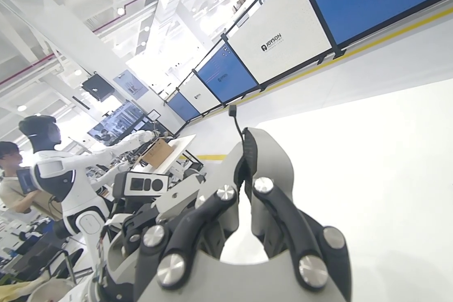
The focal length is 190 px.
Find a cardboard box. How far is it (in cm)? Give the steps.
Position in the image: (156, 154)
Endpoints: (148, 163), (167, 142)
Apparent size = √((167 − 148)² + (163 − 142)²) = 28 px
Real size ≈ 23.7 cm
Depth = focal length × real size / apparent size = 190 × 23.7 / 28 = 160.8 cm
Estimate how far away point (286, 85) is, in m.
2.634
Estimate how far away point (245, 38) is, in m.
2.697
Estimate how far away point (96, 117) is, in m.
4.784
